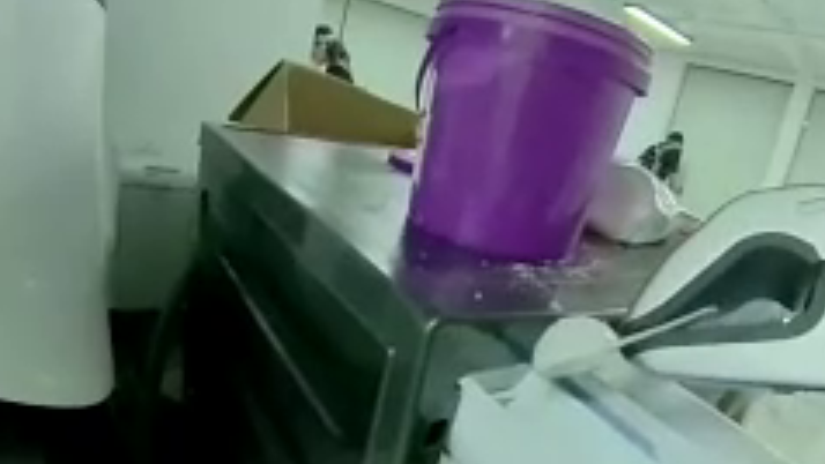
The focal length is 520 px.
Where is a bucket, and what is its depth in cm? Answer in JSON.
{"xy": [539, 84], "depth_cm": 31.2}
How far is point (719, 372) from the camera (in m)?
0.20
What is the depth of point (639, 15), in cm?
495.0
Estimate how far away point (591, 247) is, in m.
0.45
